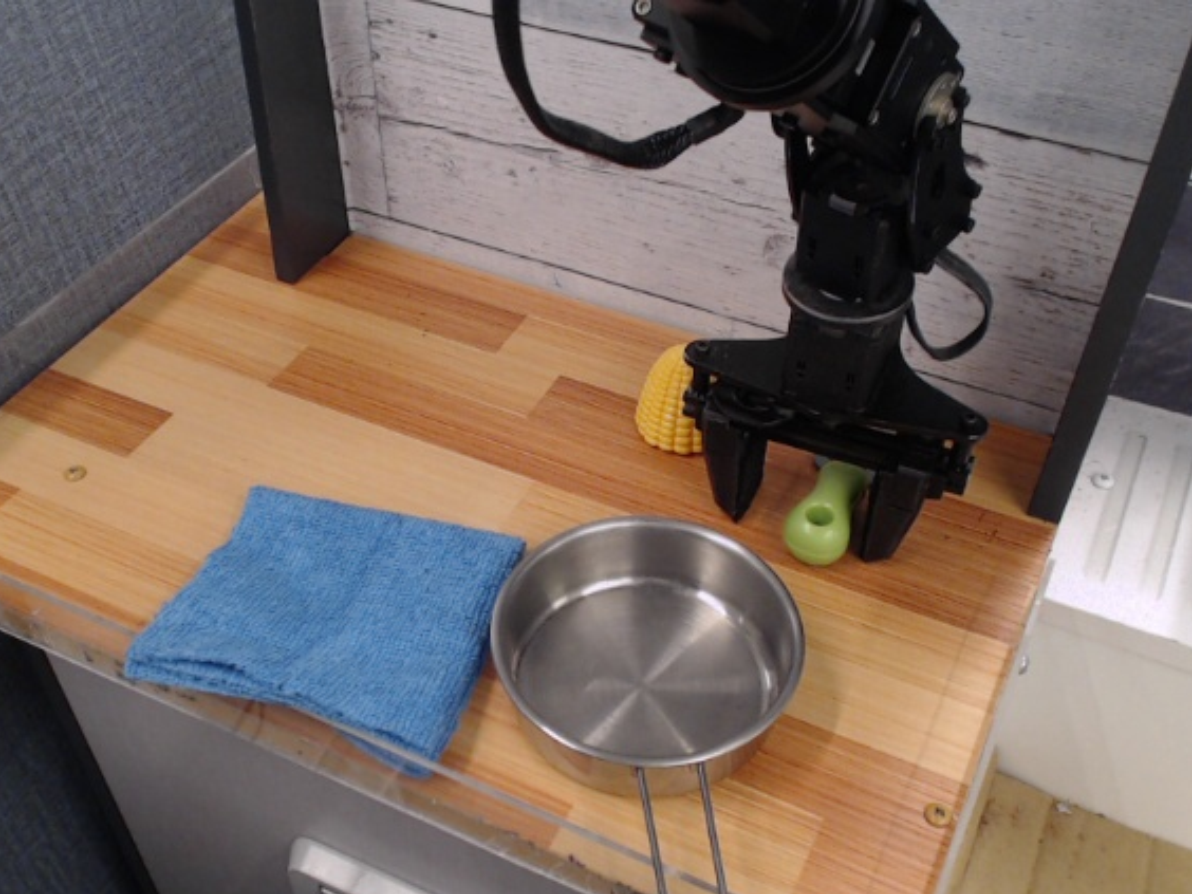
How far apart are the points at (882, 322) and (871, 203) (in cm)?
3.7
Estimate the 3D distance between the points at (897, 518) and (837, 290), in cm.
9.3
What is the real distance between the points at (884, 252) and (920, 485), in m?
0.090
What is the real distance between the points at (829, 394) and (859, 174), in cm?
7.4
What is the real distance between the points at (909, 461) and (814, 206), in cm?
9.9
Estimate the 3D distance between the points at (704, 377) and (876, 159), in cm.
10.0
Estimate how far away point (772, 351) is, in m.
0.442
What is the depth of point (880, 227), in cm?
36.1
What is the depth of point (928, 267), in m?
0.381
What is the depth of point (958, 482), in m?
0.430
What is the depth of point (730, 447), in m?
0.450
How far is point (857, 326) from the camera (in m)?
0.384
